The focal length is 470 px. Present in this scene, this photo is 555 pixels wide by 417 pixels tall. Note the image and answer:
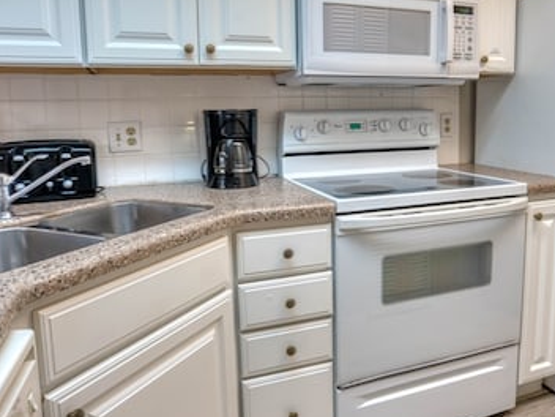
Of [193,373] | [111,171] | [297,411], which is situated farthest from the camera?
[111,171]

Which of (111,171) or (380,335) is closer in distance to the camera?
(380,335)

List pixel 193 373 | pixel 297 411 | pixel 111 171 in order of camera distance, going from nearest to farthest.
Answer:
pixel 193 373
pixel 297 411
pixel 111 171

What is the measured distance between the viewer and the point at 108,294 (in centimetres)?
106

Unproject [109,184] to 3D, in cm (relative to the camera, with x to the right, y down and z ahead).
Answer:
(-63, -10, 187)

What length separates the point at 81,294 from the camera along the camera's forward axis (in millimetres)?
1015

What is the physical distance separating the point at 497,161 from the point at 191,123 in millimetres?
1388

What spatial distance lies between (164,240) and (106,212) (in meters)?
0.54

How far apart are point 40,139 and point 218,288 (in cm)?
90

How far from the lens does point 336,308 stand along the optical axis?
1.53m

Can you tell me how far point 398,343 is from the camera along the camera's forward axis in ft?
5.25

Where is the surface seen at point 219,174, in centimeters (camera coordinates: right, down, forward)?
(-20, -13, 176)

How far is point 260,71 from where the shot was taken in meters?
1.88

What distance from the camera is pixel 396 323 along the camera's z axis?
1.59 m

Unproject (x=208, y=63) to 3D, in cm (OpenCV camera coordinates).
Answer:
(-23, -49, 158)

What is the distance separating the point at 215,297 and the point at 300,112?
2.91 feet

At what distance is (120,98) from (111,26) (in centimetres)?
39

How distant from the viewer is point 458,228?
156cm

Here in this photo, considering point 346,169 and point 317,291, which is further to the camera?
point 346,169

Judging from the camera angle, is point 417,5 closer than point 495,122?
Yes

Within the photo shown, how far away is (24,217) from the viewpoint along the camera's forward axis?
142 centimetres

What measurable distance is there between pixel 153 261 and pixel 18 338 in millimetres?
368

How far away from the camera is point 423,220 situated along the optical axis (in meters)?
1.50
